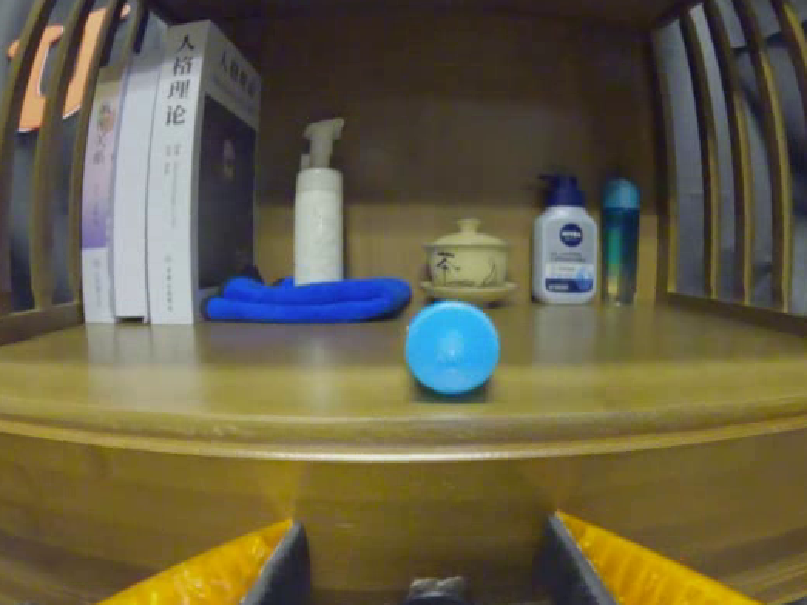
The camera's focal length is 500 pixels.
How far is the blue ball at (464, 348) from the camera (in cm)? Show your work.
True span ≈ 3.1 cm
Opposite edges: (405, 348), (499, 348)
Span in pixels = 499 - 405 = 94 px
Distance = focal length * true span / span in pixels = 500 * 3.1 / 94 = 16.5 cm
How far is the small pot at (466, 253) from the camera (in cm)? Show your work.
True span ≈ 6.8 cm
Opposite edges: (426, 253), (508, 253)
Span in pixels = 508 - 426 = 82 px
Distance = focal length * true span / span in pixels = 500 * 6.8 / 82 = 41.5 cm
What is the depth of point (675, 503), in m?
0.139
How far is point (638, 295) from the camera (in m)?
0.484
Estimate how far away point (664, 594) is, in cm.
9.0
